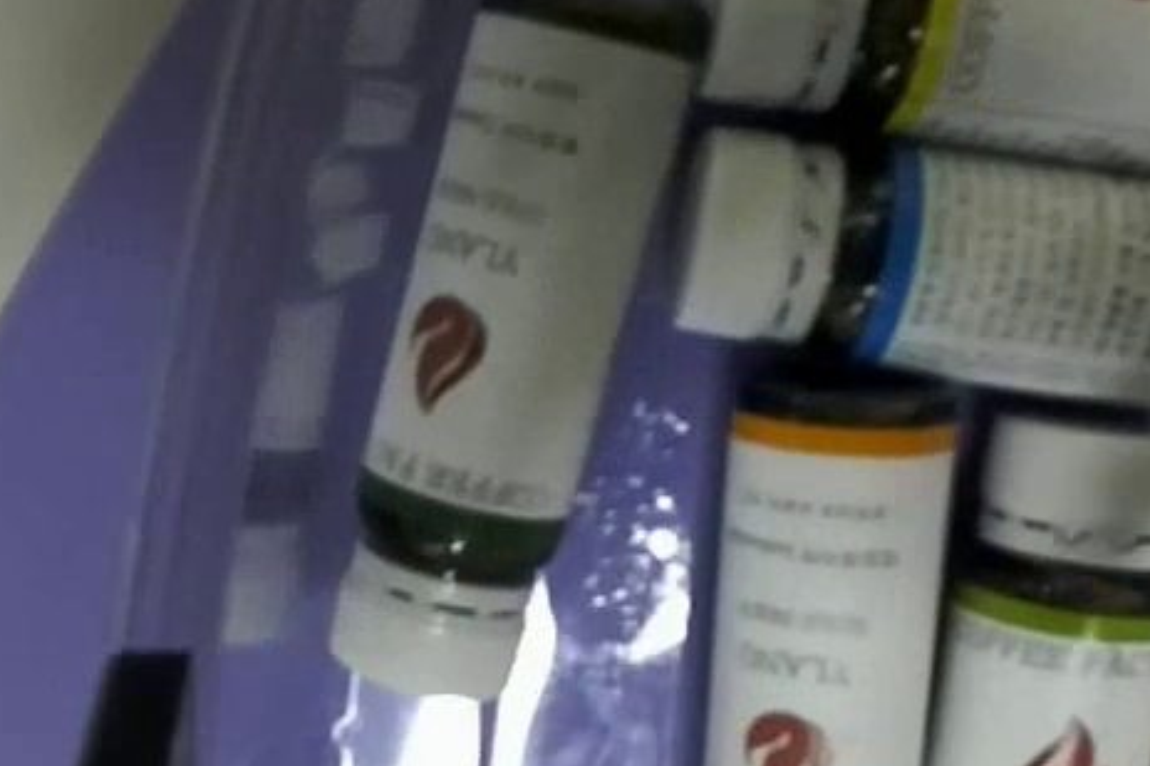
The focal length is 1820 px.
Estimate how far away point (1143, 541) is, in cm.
19.4
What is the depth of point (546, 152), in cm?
18.3
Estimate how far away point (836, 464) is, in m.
0.190
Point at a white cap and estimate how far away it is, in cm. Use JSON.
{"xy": [422, 630], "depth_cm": 19.8}
